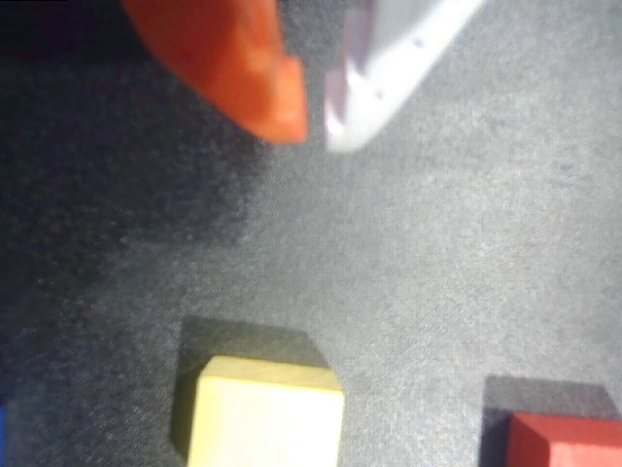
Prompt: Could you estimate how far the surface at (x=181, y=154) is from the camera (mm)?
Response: The depth is 144 mm.

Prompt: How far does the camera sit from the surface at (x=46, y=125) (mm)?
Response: Depth: 142 mm.

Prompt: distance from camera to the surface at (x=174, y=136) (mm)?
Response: I'd say 144 mm.

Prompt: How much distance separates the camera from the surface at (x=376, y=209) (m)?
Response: The depth is 0.146 m.

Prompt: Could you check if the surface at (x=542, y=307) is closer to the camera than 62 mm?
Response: no

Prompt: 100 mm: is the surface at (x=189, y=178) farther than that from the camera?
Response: yes

